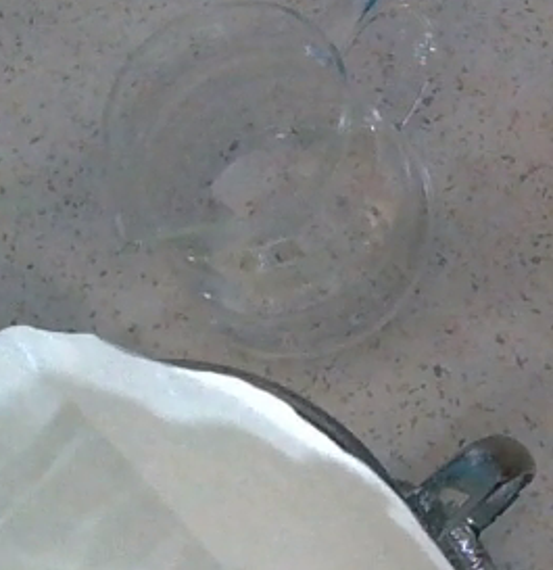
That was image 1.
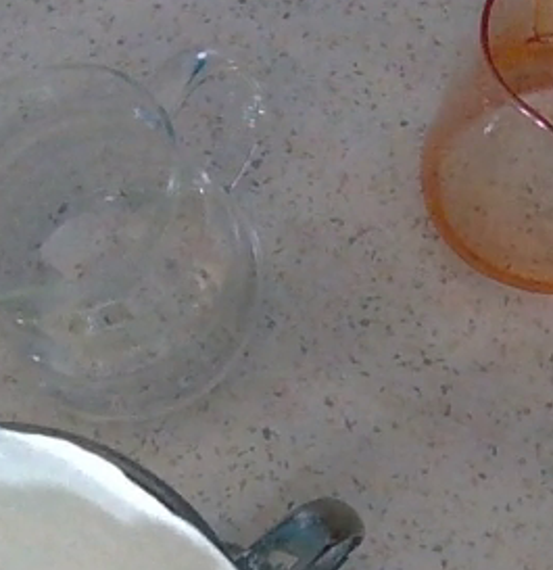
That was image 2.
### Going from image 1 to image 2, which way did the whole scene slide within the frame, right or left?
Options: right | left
left

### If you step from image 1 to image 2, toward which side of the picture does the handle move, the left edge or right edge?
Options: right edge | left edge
left edge

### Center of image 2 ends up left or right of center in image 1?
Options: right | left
right

